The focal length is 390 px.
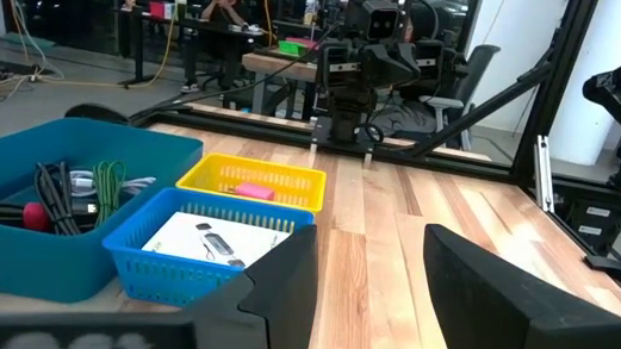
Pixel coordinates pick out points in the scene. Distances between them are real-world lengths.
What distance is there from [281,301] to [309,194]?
1.438 feet

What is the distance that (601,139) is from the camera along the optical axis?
13.079 ft

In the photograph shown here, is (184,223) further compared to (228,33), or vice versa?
(228,33)

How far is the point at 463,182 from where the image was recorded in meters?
0.719

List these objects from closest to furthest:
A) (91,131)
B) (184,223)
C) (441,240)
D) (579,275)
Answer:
(441,240)
(184,223)
(579,275)
(91,131)

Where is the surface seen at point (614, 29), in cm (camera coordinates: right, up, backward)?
(273.3, 131.0, -323.7)

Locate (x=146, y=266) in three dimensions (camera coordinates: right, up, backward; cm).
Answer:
(-12.5, -7.0, -30.4)

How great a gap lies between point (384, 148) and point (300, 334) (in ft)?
2.320

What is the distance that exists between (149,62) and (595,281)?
16.818 ft

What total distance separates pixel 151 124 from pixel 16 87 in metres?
3.971

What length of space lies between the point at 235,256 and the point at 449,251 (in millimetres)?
283

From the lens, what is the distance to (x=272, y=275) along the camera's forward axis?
75 mm

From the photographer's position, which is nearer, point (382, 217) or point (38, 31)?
point (382, 217)

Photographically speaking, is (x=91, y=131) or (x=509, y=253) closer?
(x=509, y=253)

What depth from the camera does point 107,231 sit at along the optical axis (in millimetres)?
314

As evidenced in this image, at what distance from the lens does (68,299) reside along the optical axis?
31.7 cm

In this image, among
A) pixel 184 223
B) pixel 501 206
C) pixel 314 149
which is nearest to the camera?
pixel 184 223

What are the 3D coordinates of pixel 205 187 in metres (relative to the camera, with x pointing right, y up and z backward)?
(-0.125, -0.016, -0.475)

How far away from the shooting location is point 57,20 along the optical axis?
4.798m

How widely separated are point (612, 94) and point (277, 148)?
0.675 meters

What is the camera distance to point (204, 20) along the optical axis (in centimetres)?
404.9

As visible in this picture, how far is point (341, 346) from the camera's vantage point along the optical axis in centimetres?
31.3

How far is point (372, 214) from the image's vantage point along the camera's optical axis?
21.27 inches
